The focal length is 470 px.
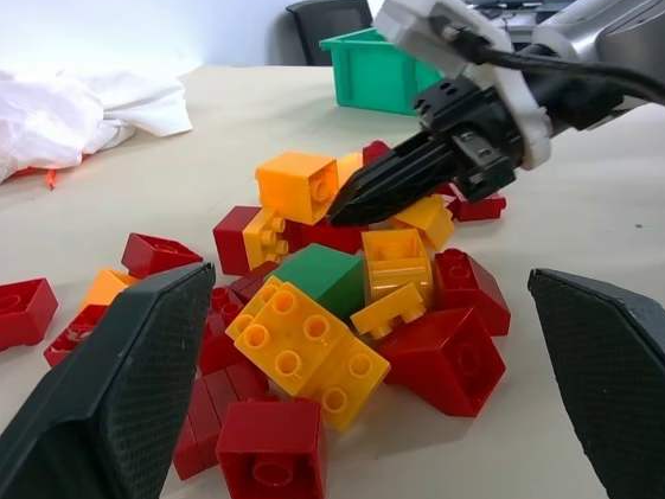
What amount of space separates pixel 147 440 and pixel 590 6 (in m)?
0.258

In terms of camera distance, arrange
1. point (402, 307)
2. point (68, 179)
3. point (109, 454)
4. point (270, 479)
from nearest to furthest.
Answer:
point (109, 454) → point (270, 479) → point (402, 307) → point (68, 179)

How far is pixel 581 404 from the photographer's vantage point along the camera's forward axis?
0.080 m

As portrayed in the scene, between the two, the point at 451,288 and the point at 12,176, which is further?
the point at 12,176

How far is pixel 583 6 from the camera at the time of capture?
223 mm

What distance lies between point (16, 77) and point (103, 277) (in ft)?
1.128

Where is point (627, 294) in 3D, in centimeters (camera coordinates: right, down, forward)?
(5.0, 0.8, 7.8)

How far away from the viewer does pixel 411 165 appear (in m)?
0.229

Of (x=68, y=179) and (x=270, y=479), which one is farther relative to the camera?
(x=68, y=179)

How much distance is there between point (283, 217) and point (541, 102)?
0.146 m

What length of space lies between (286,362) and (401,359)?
49 millimetres

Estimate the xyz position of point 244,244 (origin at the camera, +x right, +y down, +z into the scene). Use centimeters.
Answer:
(-4.9, -0.3, 26.1)

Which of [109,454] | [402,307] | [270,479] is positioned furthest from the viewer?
[402,307]

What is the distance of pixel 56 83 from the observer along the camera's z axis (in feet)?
1.556

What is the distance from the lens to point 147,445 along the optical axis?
0.223 feet

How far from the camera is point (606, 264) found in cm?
26.0

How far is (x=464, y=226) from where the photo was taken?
0.310 m

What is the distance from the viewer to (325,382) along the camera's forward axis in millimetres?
169

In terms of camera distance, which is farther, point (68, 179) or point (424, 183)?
point (68, 179)

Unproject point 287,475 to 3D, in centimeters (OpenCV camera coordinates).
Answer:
(-1.5, 7.3, 15.0)

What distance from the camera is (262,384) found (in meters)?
0.189

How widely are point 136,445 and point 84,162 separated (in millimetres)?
506

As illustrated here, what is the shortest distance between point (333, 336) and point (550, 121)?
155mm
